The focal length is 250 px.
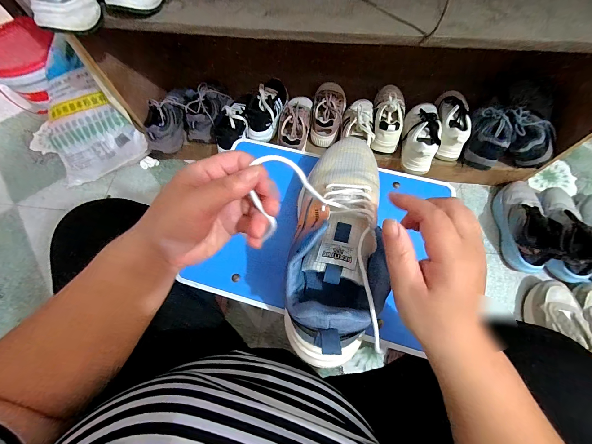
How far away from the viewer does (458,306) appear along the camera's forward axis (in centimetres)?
17.6

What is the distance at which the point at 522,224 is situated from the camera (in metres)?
0.725

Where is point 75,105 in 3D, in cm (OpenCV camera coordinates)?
(-64.6, -34.1, 74.6)

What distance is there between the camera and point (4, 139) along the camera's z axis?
3.237ft

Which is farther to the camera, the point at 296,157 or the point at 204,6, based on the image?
the point at 204,6

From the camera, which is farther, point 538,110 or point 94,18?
point 538,110

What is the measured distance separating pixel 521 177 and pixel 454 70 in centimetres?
40.2

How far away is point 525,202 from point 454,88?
0.423 metres

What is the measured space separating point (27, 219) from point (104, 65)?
23.55 inches

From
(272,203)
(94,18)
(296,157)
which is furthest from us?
(94,18)

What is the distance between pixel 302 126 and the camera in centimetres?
74.7

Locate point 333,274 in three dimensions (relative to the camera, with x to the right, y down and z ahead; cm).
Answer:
(3.6, 5.1, 24.7)

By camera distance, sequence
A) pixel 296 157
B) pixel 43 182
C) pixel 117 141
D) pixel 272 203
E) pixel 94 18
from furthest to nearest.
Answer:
pixel 43 182 > pixel 117 141 > pixel 94 18 > pixel 296 157 > pixel 272 203

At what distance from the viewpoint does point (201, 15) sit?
20.43 inches

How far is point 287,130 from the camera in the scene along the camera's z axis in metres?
0.778

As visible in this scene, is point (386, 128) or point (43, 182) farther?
point (43, 182)

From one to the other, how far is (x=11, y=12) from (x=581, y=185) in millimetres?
2021

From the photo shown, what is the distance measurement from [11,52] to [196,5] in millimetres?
823

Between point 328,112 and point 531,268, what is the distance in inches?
29.08

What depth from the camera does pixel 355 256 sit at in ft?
0.840

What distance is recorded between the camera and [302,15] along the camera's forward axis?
54.5 centimetres

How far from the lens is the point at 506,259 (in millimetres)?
767

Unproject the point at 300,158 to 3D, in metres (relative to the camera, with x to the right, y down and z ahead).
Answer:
(0.007, -0.100, 0.400)
